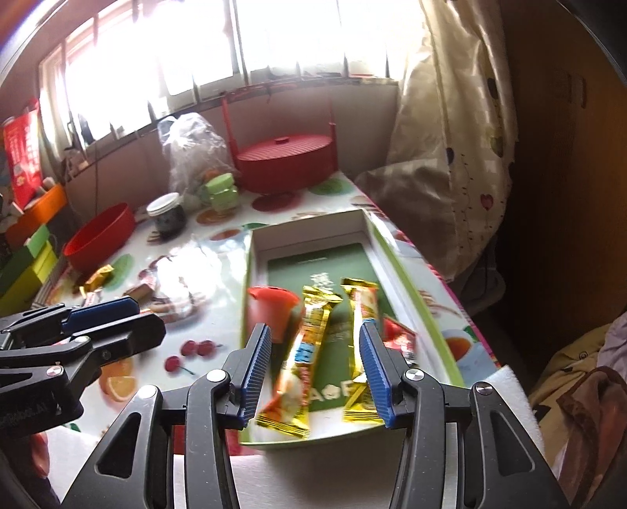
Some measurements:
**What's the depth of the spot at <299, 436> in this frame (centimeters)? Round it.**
The depth of the spot at <299, 436> is 14 centimeters.

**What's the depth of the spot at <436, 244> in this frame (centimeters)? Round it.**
The depth of the spot at <436, 244> is 55 centimeters.

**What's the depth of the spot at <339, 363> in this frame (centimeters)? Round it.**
The depth of the spot at <339, 363> is 19 centimeters.

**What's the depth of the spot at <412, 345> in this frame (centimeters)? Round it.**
The depth of the spot at <412, 345> is 16 centimeters.

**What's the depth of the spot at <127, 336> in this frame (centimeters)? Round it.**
The depth of the spot at <127, 336> is 9 centimeters.

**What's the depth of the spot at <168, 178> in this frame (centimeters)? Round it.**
The depth of the spot at <168, 178> is 57 centimeters.

